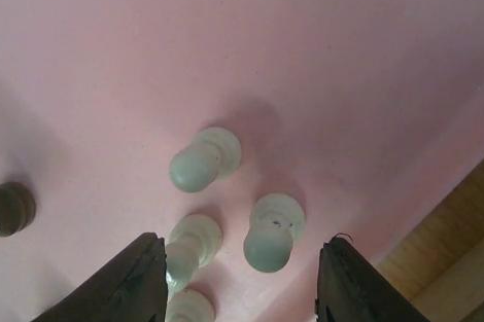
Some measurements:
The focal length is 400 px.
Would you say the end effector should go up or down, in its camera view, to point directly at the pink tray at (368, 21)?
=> up
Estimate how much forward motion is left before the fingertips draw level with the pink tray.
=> 4.0 centimeters
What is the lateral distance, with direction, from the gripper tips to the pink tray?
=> right by 3.3 centimeters
